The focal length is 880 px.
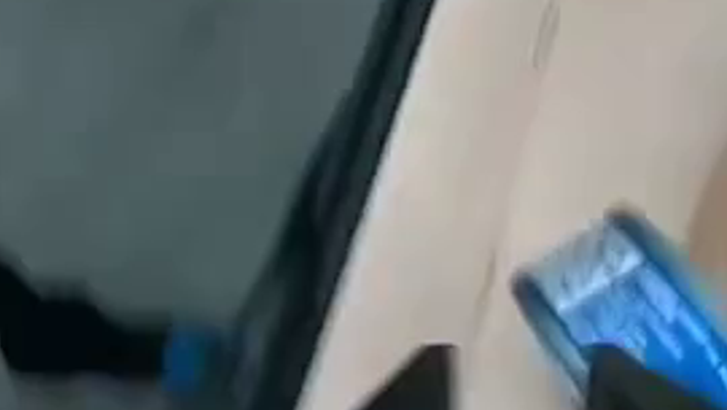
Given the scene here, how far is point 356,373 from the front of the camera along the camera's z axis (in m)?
0.284

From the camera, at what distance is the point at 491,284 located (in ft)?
0.929

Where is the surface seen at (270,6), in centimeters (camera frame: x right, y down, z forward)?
(-15.4, -33.7, 152.5)

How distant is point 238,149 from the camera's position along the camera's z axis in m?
1.406

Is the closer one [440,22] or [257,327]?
[257,327]

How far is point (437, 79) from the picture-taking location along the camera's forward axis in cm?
32.8

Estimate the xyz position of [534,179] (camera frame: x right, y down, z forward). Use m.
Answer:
(0.059, -0.009, 0.296)

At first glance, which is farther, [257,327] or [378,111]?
[378,111]

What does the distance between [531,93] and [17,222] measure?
1325mm

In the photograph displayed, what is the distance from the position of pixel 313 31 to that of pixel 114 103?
36.6 cm

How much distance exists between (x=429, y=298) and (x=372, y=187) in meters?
0.049

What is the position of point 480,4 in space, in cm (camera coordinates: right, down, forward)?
(4.6, -7.8, 34.0)

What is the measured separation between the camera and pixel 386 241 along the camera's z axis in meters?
0.303

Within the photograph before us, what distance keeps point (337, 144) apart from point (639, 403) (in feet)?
0.820

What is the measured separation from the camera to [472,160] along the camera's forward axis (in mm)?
307

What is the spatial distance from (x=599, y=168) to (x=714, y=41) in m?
0.063

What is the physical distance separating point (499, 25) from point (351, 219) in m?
0.095

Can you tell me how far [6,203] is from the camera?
1.509 meters

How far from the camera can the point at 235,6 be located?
1553mm

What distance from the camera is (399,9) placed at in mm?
351
